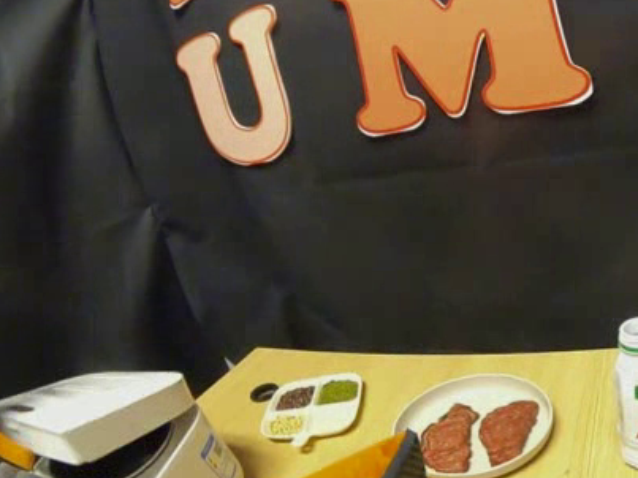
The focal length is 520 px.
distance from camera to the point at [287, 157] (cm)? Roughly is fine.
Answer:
91 centimetres.
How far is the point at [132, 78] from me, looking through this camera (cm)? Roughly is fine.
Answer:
117 centimetres.
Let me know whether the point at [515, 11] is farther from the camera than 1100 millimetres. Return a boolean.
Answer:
False
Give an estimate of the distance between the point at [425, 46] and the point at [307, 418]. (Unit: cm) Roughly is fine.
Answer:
63 centimetres.
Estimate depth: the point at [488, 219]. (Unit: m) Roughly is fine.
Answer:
0.71 metres.
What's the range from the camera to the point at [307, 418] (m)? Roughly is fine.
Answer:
0.72 metres.
